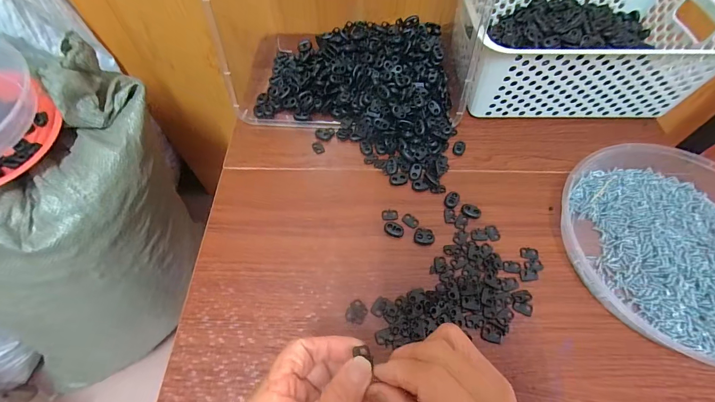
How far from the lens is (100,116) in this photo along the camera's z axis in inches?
18.80

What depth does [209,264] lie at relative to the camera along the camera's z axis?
0.342 metres

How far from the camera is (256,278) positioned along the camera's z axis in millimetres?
341

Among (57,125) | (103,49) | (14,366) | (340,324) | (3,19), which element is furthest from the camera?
(14,366)

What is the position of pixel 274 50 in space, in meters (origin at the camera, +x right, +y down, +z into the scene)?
(-0.132, -0.238, 0.523)

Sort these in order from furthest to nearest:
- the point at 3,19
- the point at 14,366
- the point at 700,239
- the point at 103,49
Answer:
the point at 14,366 > the point at 103,49 > the point at 3,19 > the point at 700,239

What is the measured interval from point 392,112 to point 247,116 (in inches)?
7.62

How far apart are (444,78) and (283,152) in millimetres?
240

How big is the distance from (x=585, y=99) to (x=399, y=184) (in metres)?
0.268

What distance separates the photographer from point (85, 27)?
21.78 inches

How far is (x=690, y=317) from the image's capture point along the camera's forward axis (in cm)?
31.2

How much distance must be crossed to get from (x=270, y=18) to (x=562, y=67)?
446mm

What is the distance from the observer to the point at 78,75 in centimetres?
46.2

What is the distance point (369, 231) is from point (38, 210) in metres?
0.425

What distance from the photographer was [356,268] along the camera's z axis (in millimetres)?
349

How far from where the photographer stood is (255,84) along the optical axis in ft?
1.643

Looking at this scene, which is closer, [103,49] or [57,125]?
[57,125]

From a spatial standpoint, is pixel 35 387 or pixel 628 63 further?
pixel 35 387

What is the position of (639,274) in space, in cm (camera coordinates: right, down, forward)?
(28.5, 7.4, 33.5)

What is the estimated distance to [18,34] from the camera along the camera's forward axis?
20.51 inches

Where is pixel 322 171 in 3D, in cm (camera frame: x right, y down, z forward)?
(-4.3, -3.6, 41.2)

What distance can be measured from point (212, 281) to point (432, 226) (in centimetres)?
23.9

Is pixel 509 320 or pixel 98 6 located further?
pixel 98 6
